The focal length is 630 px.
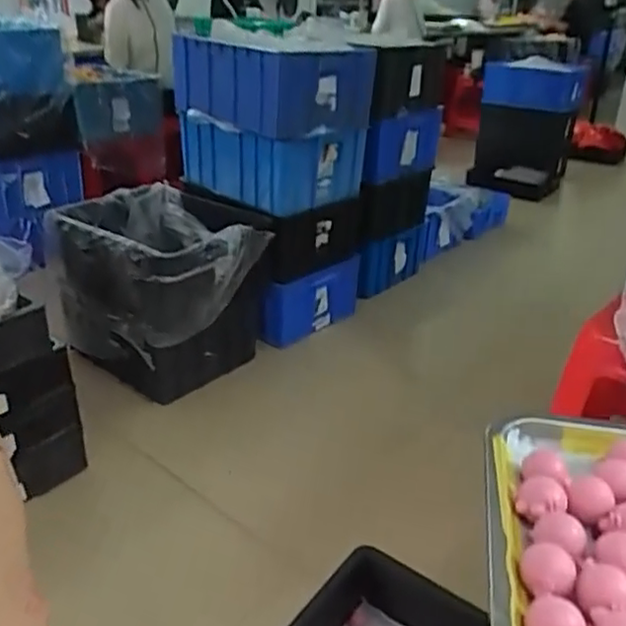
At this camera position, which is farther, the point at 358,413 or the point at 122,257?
the point at 358,413

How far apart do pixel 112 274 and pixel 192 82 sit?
0.58 m

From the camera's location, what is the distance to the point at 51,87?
2.09m

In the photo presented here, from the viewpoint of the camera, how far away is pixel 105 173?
2.66m

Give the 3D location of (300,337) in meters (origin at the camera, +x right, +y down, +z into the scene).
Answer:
(-0.041, 0.081, 2.115)

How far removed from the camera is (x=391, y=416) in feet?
6.57

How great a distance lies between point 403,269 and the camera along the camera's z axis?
8.204 feet

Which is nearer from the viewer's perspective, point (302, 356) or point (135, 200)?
point (135, 200)

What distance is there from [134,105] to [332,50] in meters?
1.16

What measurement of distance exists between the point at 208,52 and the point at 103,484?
1129 mm

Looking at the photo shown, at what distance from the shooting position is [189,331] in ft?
5.33

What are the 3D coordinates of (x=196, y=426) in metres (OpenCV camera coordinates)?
(-0.391, 0.381, 2.126)

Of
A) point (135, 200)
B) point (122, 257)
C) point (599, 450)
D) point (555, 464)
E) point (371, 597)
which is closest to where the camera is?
point (555, 464)

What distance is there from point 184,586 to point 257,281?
797 millimetres

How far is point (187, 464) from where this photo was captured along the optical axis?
2.10 meters

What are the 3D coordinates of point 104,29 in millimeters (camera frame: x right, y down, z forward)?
(-865, -1175, 2614)

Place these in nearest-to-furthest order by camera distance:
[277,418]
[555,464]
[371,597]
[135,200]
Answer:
[555,464], [371,597], [135,200], [277,418]

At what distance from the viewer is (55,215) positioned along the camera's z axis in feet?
5.56

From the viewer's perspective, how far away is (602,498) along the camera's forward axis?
39.6 centimetres

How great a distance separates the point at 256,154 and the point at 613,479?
1.46m

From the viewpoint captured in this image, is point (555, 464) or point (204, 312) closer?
point (555, 464)

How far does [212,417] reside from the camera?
2.13 meters

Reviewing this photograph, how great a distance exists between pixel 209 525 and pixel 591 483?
114.6cm
